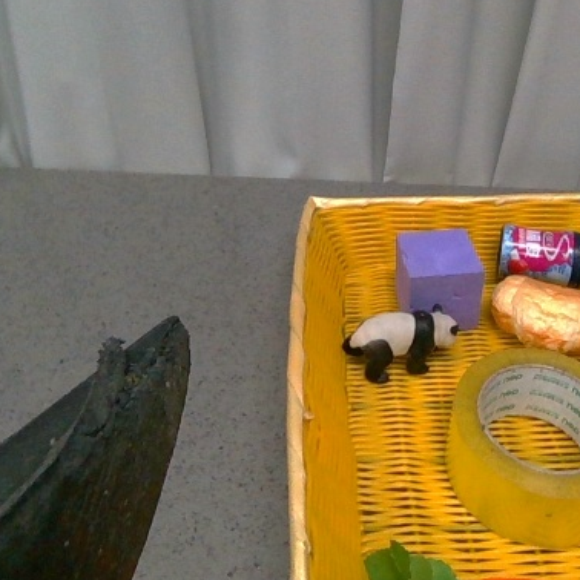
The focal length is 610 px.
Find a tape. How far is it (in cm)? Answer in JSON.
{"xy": [540, 507], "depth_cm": 33.2}
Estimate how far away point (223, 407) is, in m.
0.43
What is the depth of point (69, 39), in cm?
62.1
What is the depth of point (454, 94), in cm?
64.7
